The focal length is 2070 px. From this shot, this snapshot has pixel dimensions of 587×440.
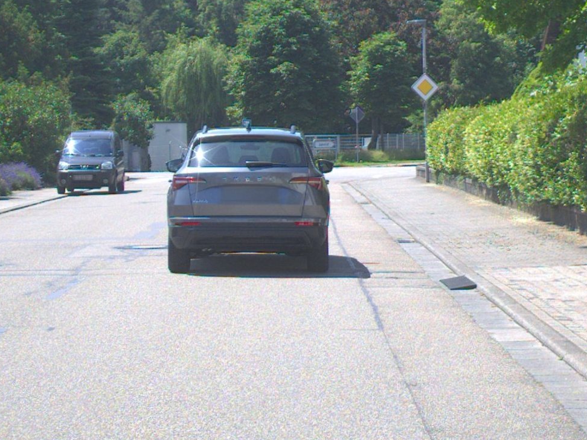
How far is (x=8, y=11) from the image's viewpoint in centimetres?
7817

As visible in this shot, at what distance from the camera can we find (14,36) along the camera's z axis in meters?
77.4

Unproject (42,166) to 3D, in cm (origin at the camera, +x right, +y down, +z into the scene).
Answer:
(-761, -160, 6269)

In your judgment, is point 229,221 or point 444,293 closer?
point 444,293

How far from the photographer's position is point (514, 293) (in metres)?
18.9

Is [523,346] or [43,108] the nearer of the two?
[523,346]

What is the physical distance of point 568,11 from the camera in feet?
86.8

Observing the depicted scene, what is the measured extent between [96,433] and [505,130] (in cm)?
3024

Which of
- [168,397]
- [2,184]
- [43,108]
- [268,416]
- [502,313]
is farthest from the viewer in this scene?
[43,108]

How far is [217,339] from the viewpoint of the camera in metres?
15.0

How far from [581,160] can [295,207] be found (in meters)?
6.87

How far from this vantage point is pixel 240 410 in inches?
443

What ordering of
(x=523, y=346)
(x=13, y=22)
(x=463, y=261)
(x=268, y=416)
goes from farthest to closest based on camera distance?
1. (x=13, y=22)
2. (x=463, y=261)
3. (x=523, y=346)
4. (x=268, y=416)

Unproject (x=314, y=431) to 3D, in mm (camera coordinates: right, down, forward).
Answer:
(108, 1062, 10485)

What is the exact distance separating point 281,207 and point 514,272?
8.51 feet

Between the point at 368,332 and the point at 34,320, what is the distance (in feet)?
9.25

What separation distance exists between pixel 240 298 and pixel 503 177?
24.5 metres

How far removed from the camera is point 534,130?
115ft

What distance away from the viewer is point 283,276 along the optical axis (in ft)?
72.0

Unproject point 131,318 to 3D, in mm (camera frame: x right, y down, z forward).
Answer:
(-1301, 793, 16709)

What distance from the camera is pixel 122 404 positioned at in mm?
11515

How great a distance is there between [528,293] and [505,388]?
6.70 meters

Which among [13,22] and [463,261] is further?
[13,22]
